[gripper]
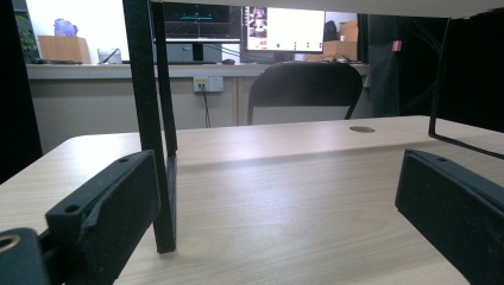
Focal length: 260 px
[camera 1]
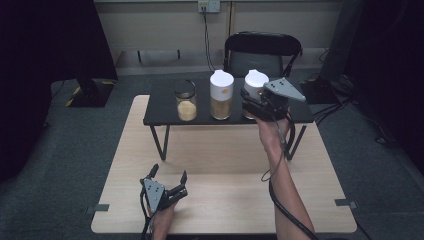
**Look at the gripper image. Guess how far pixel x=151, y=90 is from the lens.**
About 150 millimeters.

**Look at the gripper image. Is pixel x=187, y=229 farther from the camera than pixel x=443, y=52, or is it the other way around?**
Pixel x=443, y=52.

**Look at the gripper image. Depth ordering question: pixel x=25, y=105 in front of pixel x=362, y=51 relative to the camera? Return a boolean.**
True

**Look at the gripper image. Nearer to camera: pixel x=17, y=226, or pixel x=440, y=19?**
Pixel x=17, y=226.

